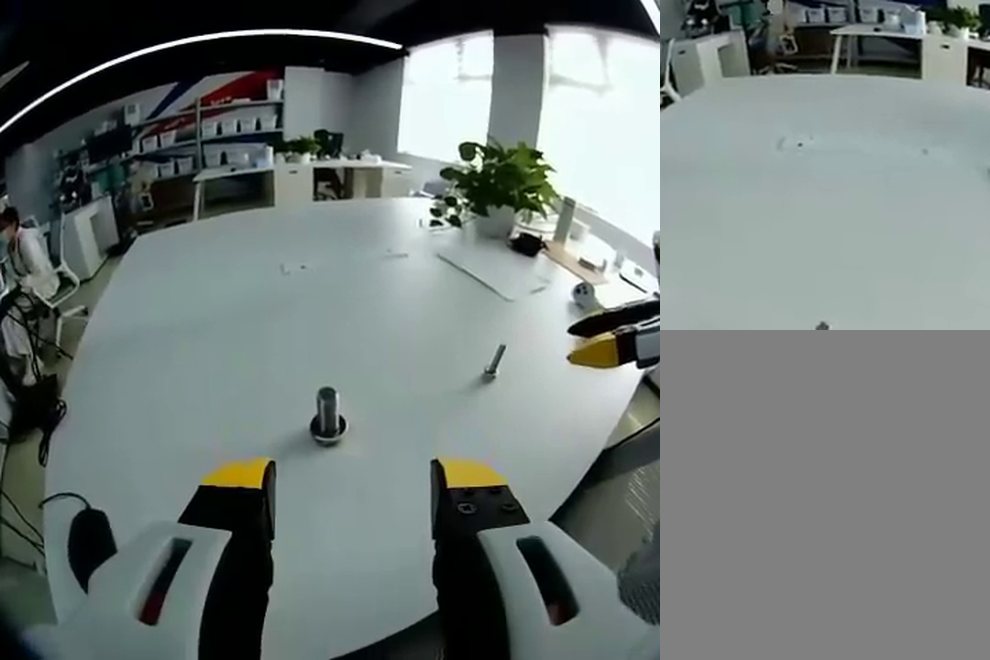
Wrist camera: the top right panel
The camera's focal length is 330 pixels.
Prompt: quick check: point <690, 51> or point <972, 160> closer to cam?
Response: Point <972, 160>

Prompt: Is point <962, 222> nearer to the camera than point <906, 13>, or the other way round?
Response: Point <962, 222>

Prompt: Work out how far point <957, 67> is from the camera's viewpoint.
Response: About 278 centimeters

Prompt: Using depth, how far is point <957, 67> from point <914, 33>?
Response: About 56 centimeters

